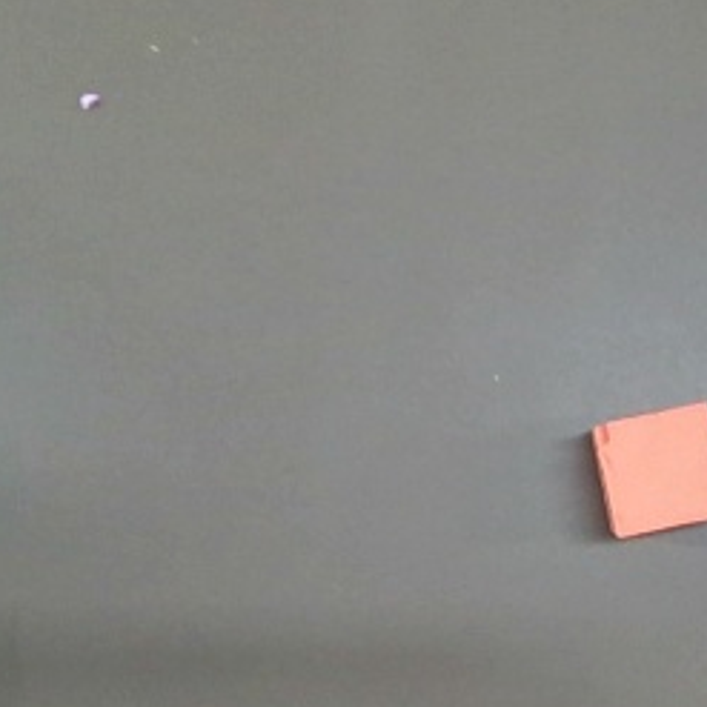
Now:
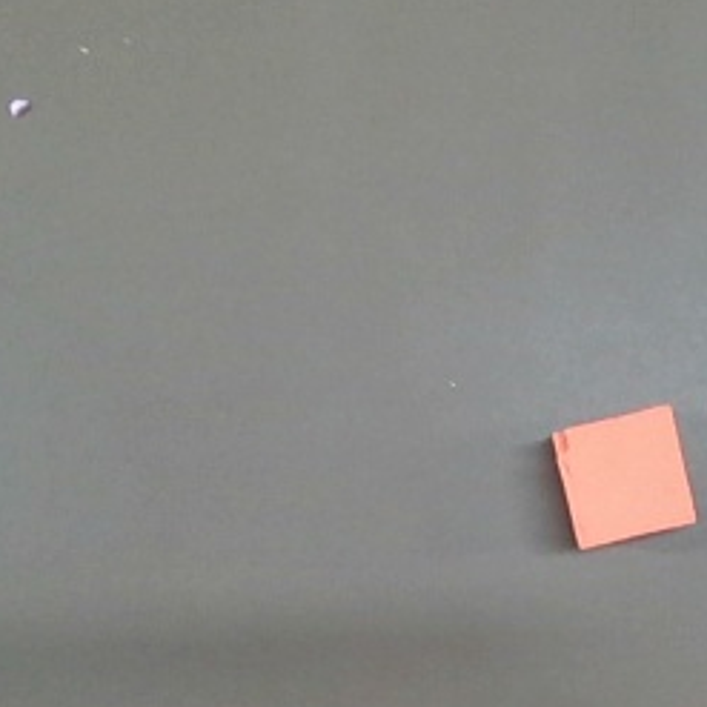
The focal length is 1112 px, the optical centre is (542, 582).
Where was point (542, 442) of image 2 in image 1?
[583, 435]
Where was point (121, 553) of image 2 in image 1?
[172, 531]
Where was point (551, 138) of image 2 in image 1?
[598, 145]
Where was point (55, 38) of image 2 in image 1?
[126, 36]
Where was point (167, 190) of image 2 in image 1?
[228, 184]
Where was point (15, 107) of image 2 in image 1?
[86, 101]
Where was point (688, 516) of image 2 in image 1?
out of view
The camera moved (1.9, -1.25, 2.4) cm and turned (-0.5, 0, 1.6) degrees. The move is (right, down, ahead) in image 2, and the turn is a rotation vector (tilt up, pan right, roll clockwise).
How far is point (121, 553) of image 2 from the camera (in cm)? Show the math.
In image 1: (172, 531)
Lens distortion: small
Corrected for the turn = (172, 531) rotated by (0.5, 0, -1.6) degrees = (170, 532)
Disparity in x = 170 - 121 = 49 px
Pixels from centre = 170 - 542 = -372 px
Depth = (focal length * move right - pixels from centre * move ahead) / disparity = (1112 * 1.9 - (-372) * 2.4) / 49 = (2112.8 - (-892.8)) / 49 = 3005.6 / 49 = 61.3 cm
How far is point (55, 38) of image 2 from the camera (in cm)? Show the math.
In image 1: (126, 36)
Lens distortion: too large to triangulate
Depth: about 58.3 cm
